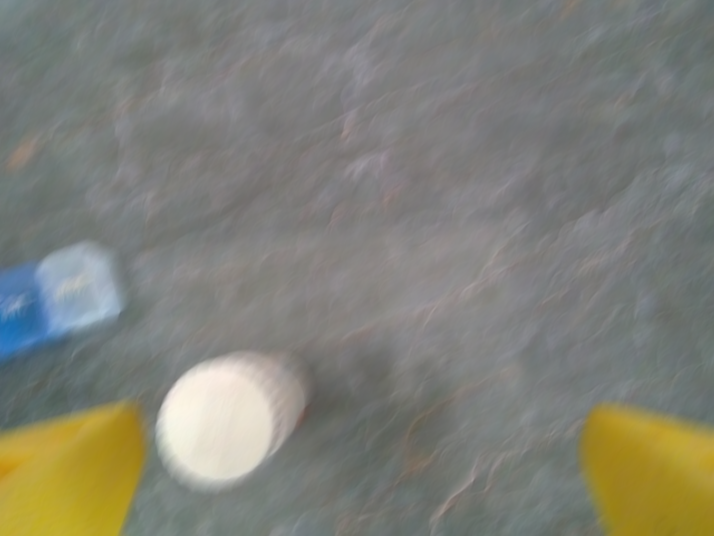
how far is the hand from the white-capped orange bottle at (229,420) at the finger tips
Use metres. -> 0.073
